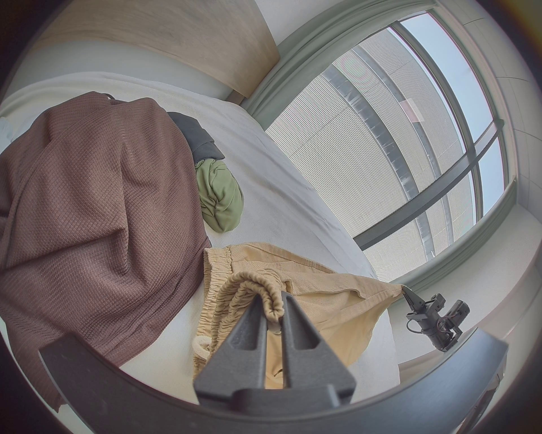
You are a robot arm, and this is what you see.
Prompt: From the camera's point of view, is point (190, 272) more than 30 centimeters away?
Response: no

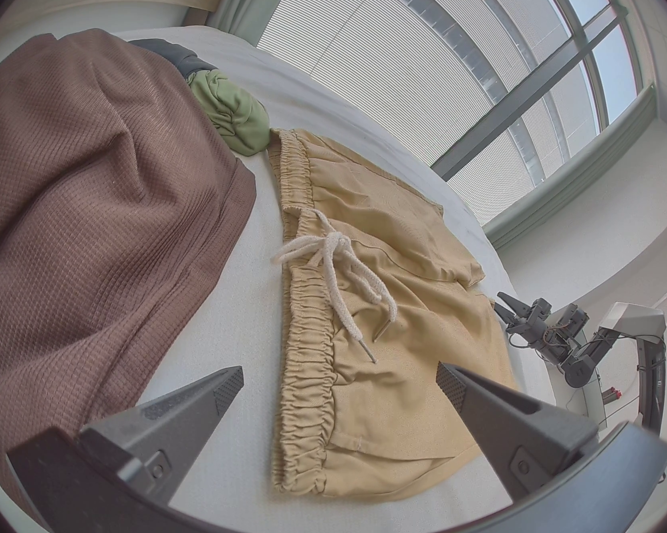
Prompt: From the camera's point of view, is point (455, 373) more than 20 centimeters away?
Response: no

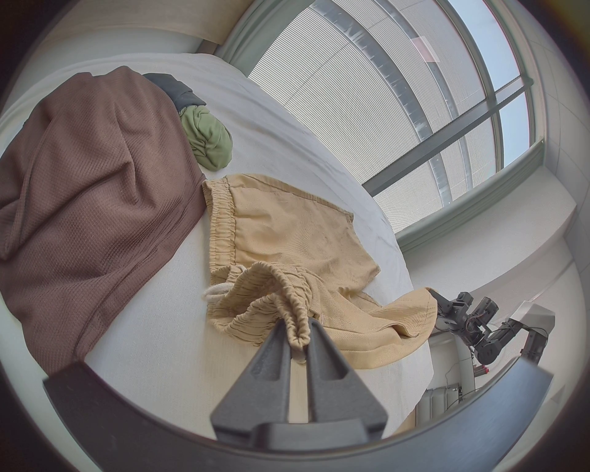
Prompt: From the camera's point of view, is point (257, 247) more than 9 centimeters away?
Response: yes

